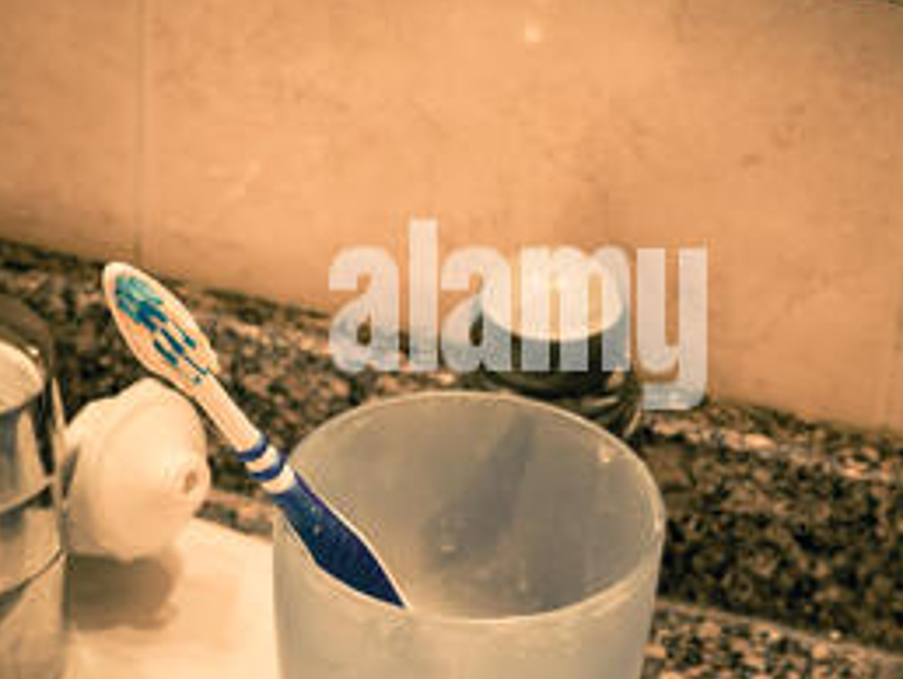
What's the camera depth reading for the toothbrush at (239, 432)? I need it in mm. Digits only.
548

Camera-to-surface at (869, 19) range? I need it in mm. Digits only.
645

Calculate the distance from the toothbrush at (239, 432) to the frosted glass cup at (470, 652). I need it in mm. Digits only.
72

distance camera the frosted glass cup
I need it in mm. Digits only.
529

Say the depth of the surface at (26, 257). I need it in mm. Digits only.
743

Tell me how far into the scene the surface at (736, 306) sits, measured from the camera. I need it in mm. Digits only.
694

what's the real distance the surface at (421, 257) to the surface at (869, 19)
I need it in mm. Digits only.
151

